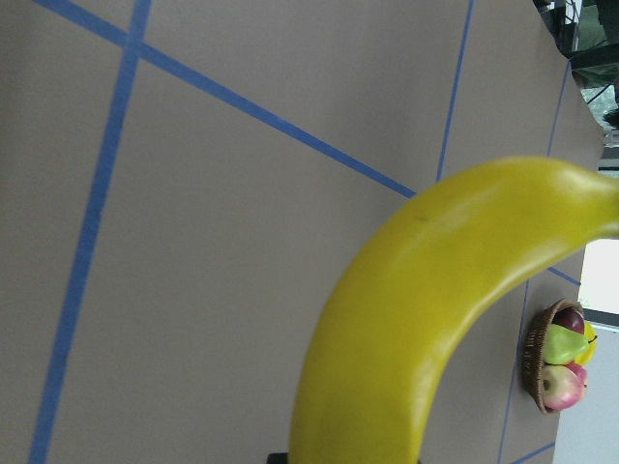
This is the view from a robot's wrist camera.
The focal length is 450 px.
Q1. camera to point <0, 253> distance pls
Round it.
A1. Looks like 23 centimeters.

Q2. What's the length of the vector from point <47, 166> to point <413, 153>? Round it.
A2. My estimate is 38 centimeters.

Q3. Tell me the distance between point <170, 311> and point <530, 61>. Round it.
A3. About 72 centimeters apart.

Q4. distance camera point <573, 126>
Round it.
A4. 96 centimeters from the camera.

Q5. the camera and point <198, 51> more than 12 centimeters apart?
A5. Yes

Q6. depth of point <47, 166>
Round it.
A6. It's roughly 25 centimeters from the lens.

